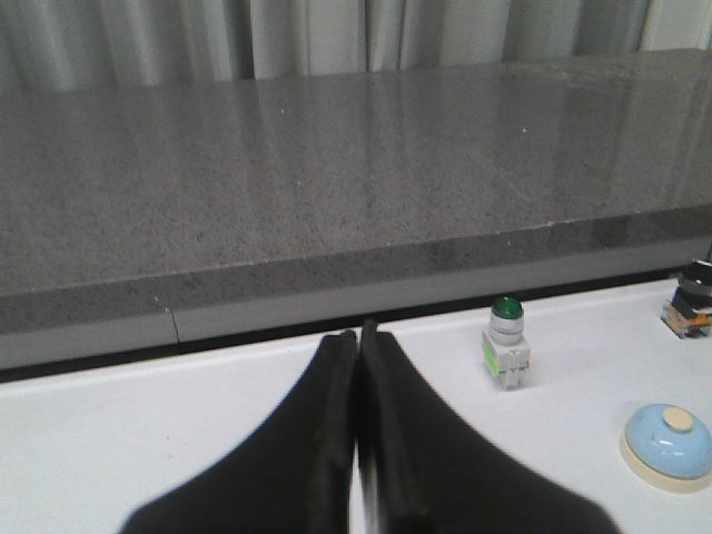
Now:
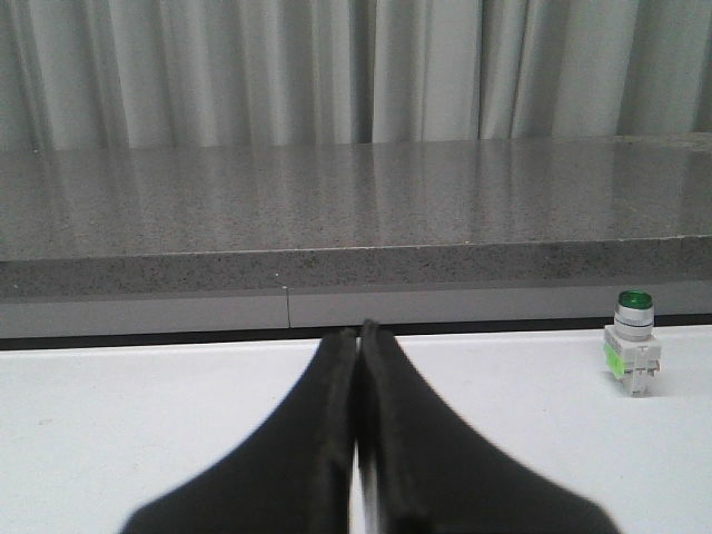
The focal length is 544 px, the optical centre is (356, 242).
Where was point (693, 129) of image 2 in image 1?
[573, 52]
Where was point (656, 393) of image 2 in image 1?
[528, 383]
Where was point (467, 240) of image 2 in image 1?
[353, 244]
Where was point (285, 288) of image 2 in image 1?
[167, 310]
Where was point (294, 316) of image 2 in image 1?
[181, 332]
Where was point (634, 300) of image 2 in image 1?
[507, 311]
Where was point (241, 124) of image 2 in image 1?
[101, 61]
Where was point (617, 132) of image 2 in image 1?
[503, 58]
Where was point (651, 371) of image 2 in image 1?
[522, 368]
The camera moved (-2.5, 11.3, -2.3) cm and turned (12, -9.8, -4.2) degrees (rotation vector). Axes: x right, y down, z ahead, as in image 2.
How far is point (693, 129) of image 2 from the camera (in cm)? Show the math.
In image 1: (573, 52)
Lens distortion: small
Corrected for the turn = (573, 52) rotated by (-12, 9.8, 4.2) degrees = (686, 182)
Disparity in y = 182 - 129 = 53 px
Pixels from centre = 182 - 242 = -60 px
Depth = (focal length * move down - pixels from centre * move ahead) / disparity = (544 * 11.3 - (-60) * (-2.3)) / 53 = (6147.2 - 138) / 53 = 6009.2 / 53 = 113.4 cm
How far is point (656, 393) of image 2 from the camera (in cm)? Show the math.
In image 1: (528, 383)
Lens distortion: small
Corrected for the turn = (528, 383) rotated by (-12, 9.8, 4.2) degrees = (641, 549)
Disparity in y = 549 - 393 = 156 px
Pixels from centre = 549 - 242 = 307 px
Depth = (focal length * move down - pixels from centre * move ahead) / disparity = (544 * 11.3 - 307 * (-2.3)) / 156 = (6147.2 - (-706.1)) / 156 = 6853.3 / 156 = 43.9 cm
